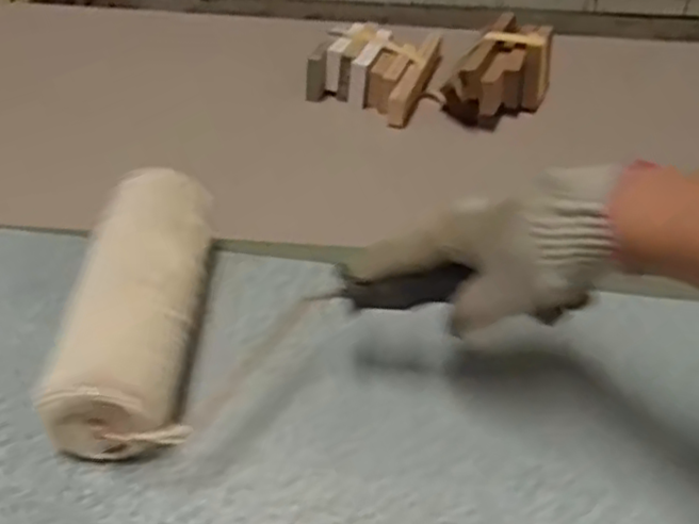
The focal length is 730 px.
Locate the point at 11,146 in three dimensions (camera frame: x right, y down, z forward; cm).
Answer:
(-46.3, -15.8, 100.5)

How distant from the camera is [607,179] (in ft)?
1.230

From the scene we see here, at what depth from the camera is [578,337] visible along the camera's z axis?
21.46 inches

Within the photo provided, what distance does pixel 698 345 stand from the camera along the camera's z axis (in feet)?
1.754

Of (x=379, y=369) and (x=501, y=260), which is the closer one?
(x=501, y=260)

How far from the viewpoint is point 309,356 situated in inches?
20.15

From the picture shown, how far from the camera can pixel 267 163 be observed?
1.075 metres

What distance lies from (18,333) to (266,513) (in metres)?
0.230

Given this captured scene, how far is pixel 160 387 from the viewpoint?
428 millimetres

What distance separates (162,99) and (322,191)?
0.864 ft

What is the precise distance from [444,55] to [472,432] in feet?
2.295

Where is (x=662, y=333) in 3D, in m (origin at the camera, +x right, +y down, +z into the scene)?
(0.231, 0.053, 0.544)

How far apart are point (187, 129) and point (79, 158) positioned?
155 millimetres

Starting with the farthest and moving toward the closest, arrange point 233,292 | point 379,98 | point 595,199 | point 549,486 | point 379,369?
point 379,98 > point 233,292 > point 379,369 > point 549,486 > point 595,199

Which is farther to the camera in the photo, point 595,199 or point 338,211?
point 338,211

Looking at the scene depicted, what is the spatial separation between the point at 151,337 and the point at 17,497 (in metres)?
0.116

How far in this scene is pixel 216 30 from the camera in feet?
3.375

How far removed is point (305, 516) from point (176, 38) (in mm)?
799

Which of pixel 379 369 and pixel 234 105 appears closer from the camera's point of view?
pixel 379 369

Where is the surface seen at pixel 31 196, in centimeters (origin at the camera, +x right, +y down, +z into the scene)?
(-44.0, -9.1, 101.7)

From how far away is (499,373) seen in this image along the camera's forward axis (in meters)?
0.515

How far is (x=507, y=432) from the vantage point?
0.467 meters

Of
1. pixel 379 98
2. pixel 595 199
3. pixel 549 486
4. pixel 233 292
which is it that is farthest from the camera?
pixel 379 98
